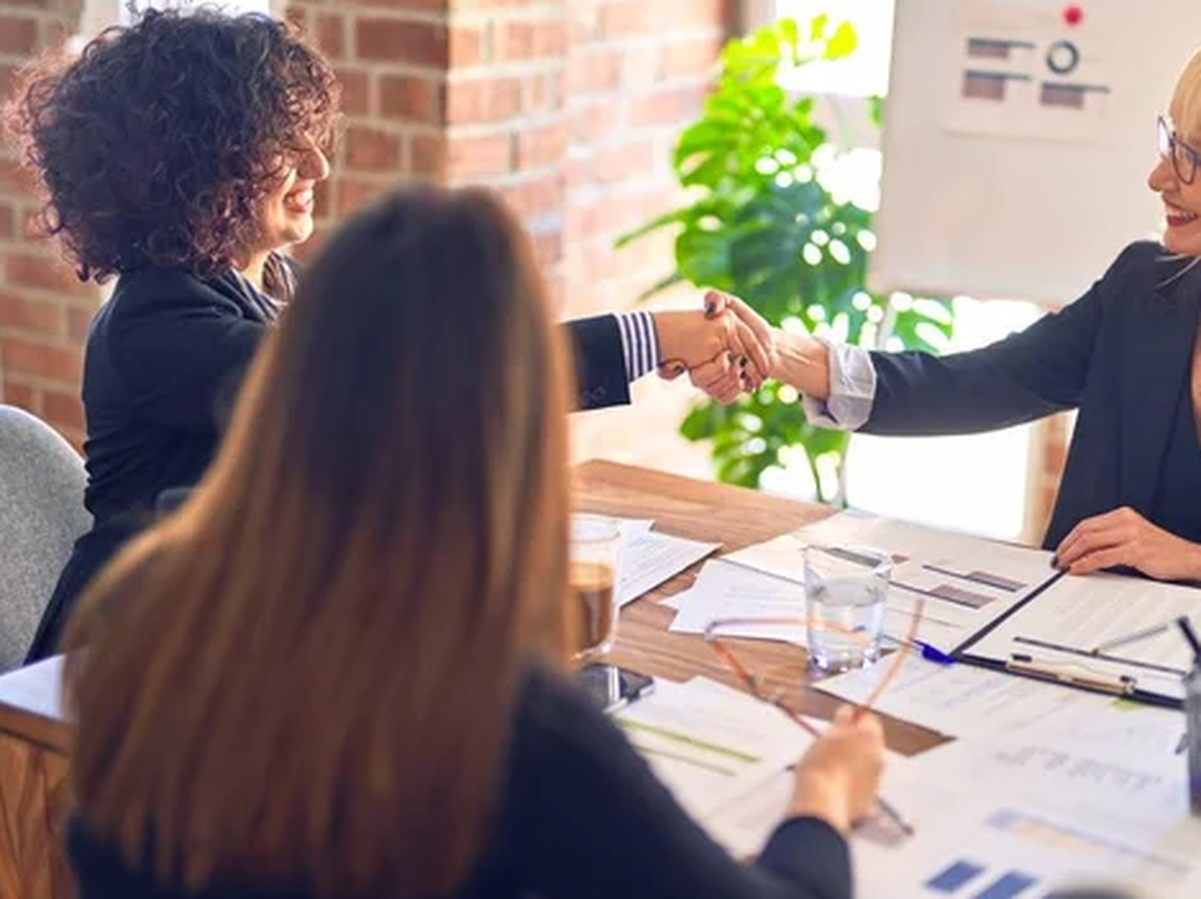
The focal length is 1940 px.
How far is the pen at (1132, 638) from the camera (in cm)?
183.1
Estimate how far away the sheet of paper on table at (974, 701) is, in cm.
168.6
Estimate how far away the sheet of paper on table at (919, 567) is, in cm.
202.9
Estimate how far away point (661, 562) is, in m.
2.033
